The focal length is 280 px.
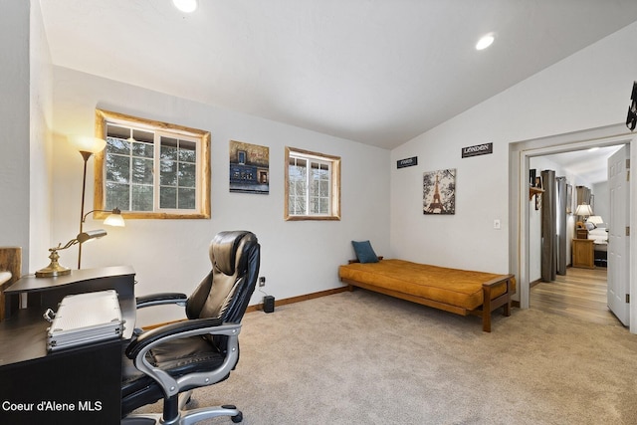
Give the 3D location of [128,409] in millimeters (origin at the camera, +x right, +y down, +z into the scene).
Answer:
(-794, 826, 1158)

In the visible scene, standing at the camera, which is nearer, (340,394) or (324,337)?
(340,394)

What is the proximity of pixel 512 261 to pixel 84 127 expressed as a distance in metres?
5.15

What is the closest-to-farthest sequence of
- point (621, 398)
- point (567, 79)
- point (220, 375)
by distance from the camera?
point (220, 375) → point (621, 398) → point (567, 79)

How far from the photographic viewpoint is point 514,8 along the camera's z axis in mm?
2490

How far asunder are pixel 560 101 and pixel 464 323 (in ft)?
9.49

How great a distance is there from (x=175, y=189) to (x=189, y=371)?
2.27 meters

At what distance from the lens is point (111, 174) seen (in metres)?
2.76

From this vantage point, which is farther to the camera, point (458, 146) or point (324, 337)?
point (458, 146)

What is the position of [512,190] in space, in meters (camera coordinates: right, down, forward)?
(2.63, -0.30, 3.75)

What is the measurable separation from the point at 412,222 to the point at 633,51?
3167mm

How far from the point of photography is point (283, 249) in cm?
384

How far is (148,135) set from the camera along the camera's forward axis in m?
2.96

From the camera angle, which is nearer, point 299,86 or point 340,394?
point 340,394

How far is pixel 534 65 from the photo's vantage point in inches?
131

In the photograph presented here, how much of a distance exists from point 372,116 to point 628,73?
2.69m

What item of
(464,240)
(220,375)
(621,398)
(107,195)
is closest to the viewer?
(220,375)

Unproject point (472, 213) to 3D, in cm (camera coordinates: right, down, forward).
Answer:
(228, 1, 409)

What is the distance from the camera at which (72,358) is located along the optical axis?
3.04 feet

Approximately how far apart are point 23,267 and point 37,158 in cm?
72

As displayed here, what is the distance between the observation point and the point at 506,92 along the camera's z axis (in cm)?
374

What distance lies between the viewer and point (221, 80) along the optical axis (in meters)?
2.86

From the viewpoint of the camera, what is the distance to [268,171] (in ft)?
12.1
